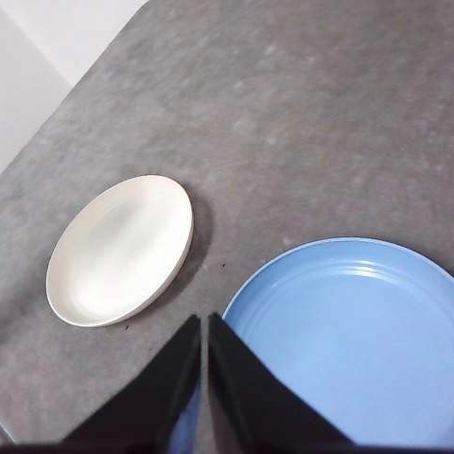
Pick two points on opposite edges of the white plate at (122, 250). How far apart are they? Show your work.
Actual size ≈ 19.5 cm
Opposite edges: (57, 315), (183, 189)
Size in the image = √((183 - 57)² + (315 - 189)²) = 178 px
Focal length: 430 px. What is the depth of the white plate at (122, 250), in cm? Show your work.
Distance = focal length × actual size / size in the image = 430 × 19.5 / 178 = 47.1 cm
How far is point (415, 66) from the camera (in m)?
0.458
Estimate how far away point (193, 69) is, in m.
0.675
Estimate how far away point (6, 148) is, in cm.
133.8
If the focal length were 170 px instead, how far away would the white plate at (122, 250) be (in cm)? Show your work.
Distance = focal length × actual size / size in the image = 170 × 19.5 / 178 = 18.6 cm
